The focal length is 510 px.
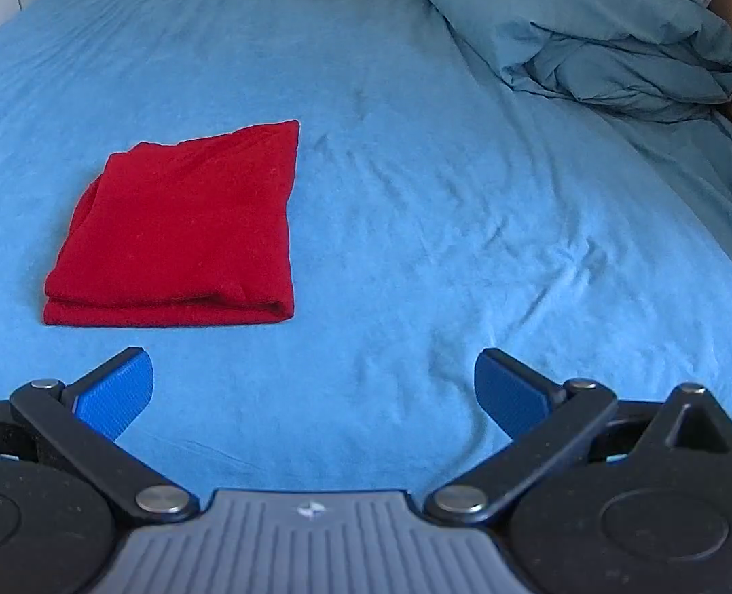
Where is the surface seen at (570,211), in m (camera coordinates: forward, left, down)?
(0.559, -0.243, -0.095)

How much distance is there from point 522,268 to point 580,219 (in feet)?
0.417

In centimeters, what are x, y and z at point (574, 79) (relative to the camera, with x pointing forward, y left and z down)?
(69.7, -33.7, -33.0)

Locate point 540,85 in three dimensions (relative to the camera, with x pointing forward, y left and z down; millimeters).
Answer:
(732, -290, -332)

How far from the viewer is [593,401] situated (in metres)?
0.088

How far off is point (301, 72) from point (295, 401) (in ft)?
2.049

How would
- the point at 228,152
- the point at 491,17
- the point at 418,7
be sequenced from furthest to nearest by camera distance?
the point at 418,7
the point at 491,17
the point at 228,152

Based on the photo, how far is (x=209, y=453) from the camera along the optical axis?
1.102 ft

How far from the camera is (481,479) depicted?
68 mm

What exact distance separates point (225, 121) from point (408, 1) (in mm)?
760

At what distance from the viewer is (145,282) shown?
422mm

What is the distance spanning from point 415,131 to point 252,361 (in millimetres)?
420

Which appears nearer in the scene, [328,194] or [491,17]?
[328,194]

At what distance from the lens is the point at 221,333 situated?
410 mm

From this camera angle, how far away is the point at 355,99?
729 mm

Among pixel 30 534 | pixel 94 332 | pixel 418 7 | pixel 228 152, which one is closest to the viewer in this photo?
pixel 30 534

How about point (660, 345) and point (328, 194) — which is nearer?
point (660, 345)

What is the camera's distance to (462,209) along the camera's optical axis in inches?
21.70

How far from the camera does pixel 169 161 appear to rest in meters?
0.543

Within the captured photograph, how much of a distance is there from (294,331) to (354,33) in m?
0.771

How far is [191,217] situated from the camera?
481mm

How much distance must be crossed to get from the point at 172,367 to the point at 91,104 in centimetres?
56.5

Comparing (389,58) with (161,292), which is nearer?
(161,292)
